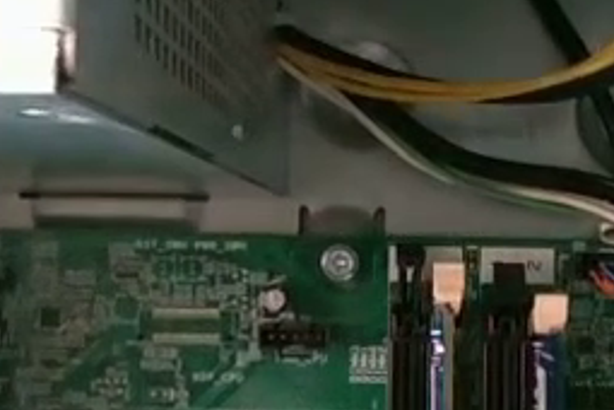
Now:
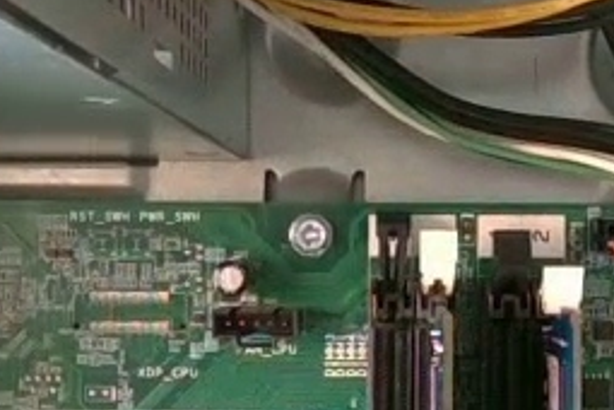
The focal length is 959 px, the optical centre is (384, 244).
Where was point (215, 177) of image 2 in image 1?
[257, 211]
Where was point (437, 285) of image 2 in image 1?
[446, 307]
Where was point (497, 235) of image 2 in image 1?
[497, 265]
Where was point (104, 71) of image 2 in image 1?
[206, 156]
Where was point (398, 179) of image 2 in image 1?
[413, 215]
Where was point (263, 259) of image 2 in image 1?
[300, 282]
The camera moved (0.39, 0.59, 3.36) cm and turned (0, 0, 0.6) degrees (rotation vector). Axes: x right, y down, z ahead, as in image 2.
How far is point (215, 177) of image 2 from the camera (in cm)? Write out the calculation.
Same point in image 1: (257, 211)
Lens distortion: small
With the camera's turn undone = (257, 211) rotated by (0, 0, -0.6) degrees = (257, 212)
Disparity in x = 257 − 215 = 42 px
Pixels from centre = 257 − 384 = -127 px
Depth = (focal length × move right − pixels from centre × move ahead) / disparity = (959 × 0.39 − (-127) × 3.36) / 42 = (374.01 − (-426.72)) / 42 = 800.73 / 42 = 19.1 cm
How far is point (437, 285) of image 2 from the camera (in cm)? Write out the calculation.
Same point in image 1: (446, 307)
Lens distortion: small
With the camera's turn undone = (446, 307) rotated by (0, 0, -0.6) degrees = (447, 306)
Disparity in y = 306 − 285 = 21 px
Pixels from centre = 306 − 244 = 62 px
Depth = (focal length × move down − pixels from centre × move ahead) / disparity = (959 × 0.59 − 62 × 3.36) / 21 = (565.81 − 208.32) / 21 = 357.49 / 21 = 17.0 cm
